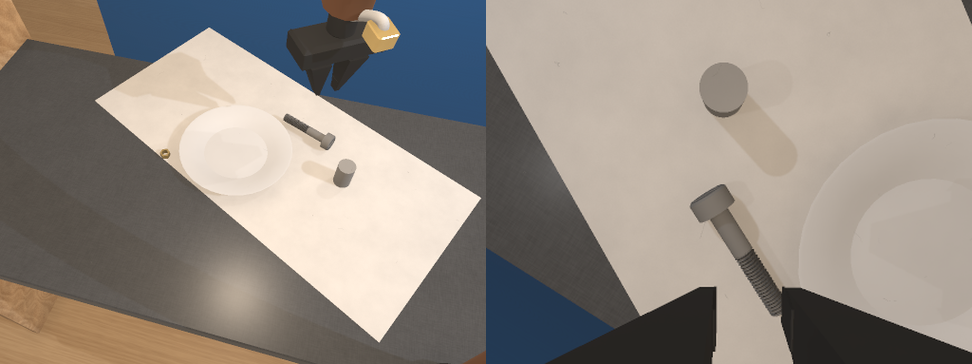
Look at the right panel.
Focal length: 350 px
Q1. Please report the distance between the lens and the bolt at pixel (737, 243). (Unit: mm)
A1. 249 millimetres

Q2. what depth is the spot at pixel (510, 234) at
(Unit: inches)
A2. 10.6 inches

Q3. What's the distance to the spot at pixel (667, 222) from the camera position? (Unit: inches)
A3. 10.6 inches

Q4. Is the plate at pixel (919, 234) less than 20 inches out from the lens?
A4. Yes

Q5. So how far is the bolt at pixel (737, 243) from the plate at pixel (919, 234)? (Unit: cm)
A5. 14.1 centimetres

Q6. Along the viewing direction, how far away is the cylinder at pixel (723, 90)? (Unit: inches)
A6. 8.5 inches

